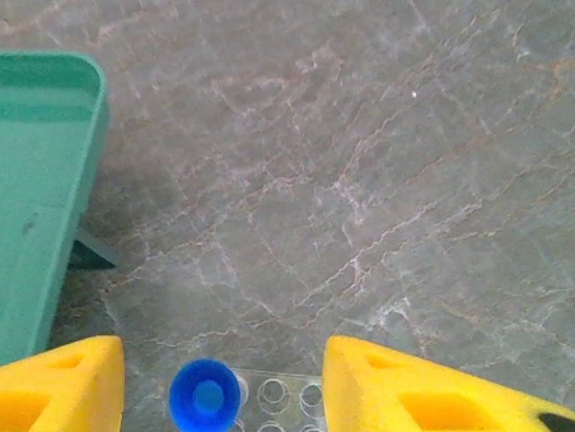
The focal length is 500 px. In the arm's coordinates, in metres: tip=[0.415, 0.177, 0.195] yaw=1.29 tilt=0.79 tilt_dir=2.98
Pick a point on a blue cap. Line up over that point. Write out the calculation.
Blue cap: at (205, 393)
Spot straight below the gripper: (232, 358)
Gap right in the picture ≈ -0.006 m
Gap up in the picture ≈ -0.007 m
Picture right, in the arm's axes = (cos(yaw), sin(yaw)) = (cos(1.29), sin(1.29)) = (0.277, 0.961)
Picture up, in the arm's axes = (-sin(yaw), cos(yaw)) = (-0.961, 0.277)
Move = gap right × picture right + gap up × picture up = -0.006 × (0.277, 0.961) + (-0.007) × (-0.961, 0.277) = (0.005, -0.008) m
Goal = tip + move = (0.415, 0.177) + (0.005, -0.008) = (0.420, 0.169) m
Length of the move = √(0.005² + (-0.008)²) = 0.009 m
Already lined up (within 0.02 m)? 0.009 < 0.02, so yes
